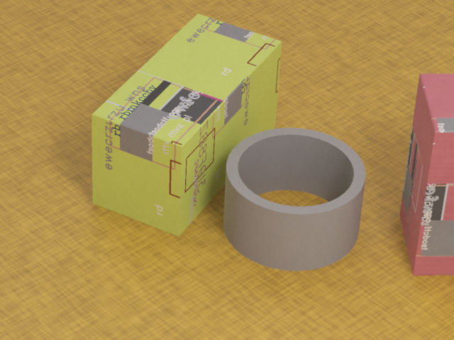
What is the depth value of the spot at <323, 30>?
128.1 centimeters

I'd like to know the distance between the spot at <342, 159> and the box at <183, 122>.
11.2 centimeters

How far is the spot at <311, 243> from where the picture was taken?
104.3 centimeters

